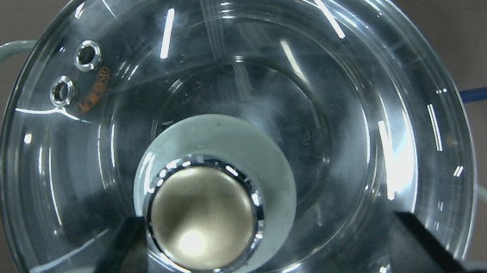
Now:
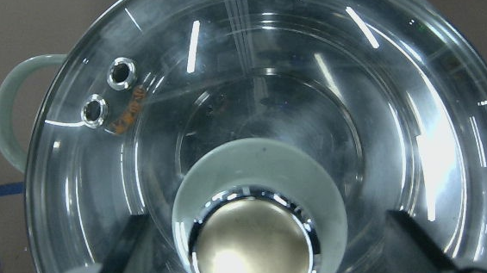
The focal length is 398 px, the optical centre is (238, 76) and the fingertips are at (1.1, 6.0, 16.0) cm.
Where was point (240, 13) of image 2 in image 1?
[212, 1]
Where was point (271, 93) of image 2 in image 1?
[241, 79]
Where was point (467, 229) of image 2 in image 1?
[423, 207]
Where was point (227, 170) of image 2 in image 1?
[183, 142]
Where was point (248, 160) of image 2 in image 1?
[204, 133]
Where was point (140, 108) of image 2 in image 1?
[115, 94]
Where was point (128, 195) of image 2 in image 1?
[105, 180]
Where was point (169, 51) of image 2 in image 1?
[141, 37]
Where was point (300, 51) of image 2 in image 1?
[269, 39]
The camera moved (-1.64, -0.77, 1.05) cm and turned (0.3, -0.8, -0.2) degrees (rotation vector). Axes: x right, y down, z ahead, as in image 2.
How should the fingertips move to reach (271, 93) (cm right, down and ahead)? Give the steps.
Match in image 1: (241, 79)
Lens distortion: small
With the camera's turn undone = (241, 79) rotated by (-0.3, 0.8, 0.2) degrees = (247, 81)
Parallax in x = 247 − 271 = -24 px
Pixels from centre = 247 − 238 = 9 px
Depth = (focal length × move right − pixels from centre × move ahead) ÷ parallax = (398 × (-1.64) − 9 × 1.05) ÷ (-24) = (-652.72 − 9.45) ÷ (-24) = -662.17 ÷ (-24) = 27.6 cm
Right of the camera = (x − centre x) × depth ÷ focal length = (271 − 238) × 27.6 ÷ 398 = 2.3 cm
Down from the camera = (y − centre y) × depth ÷ focal length = (93 − 76) × 27.6 ÷ 398 = 1.2 cm
Offset = (right, down, depth) − fingertips = (2.3, 1.2, 27.6) − (1.1, 6.0, 16.0) = (1.2, -4.8, 11.6) cm
Is that point where the fingertips would close? no
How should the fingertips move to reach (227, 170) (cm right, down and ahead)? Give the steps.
Match in image 1: (183, 142)
Lens distortion: small
With the camera's turn undone = (183, 142) rotated by (-0.3, 0.8, 0.2) degrees = (188, 144)
Parallax in x = 188 − 227 = -39 px
Pixels from centre = 188 − 238 = -50 px
Depth = (focal length × move right − pixels from centre × move ahead) ÷ parallax = (398 × (-1.64) − (-50) × 1.05) ÷ (-39) = (-652.72 − (-52.5)) ÷ (-39) = -600.22 ÷ (-39) = 15.4 cm
Right of the camera = (x − centre x) × depth ÷ focal length = (227 − 238) × 15.4 ÷ 398 = -0.4 cm
Down from the camera = (y − centre y) × depth ÷ focal length = (170 − 76) × 15.4 ÷ 398 = 3.6 cm
Offset = (right, down, depth) − fingertips = (-0.4, 3.6, 15.4) − (1.1, 6.0, 16.0) = (-1.5, -2.4, -0.6) cm
Is that point where the fingertips would close? no
